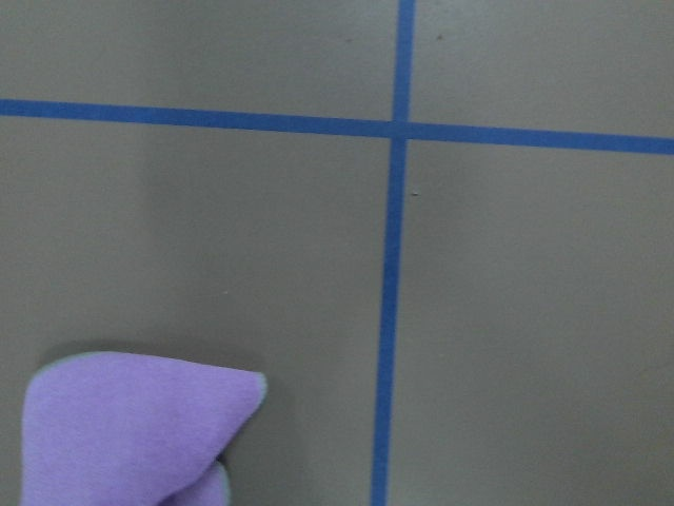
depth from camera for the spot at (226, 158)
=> 0.290 m from the camera.
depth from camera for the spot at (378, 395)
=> 0.295 m from the camera.
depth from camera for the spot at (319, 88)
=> 0.290 m from the camera.
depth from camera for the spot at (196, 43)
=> 0.288 m from the camera.
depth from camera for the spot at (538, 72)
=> 0.289 m from the camera.
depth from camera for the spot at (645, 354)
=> 0.294 m from the camera.
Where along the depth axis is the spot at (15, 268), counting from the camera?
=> The spot at (15, 268) sits about 0.293 m away.
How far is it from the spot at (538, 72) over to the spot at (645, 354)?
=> About 0.182 m, straight-line.
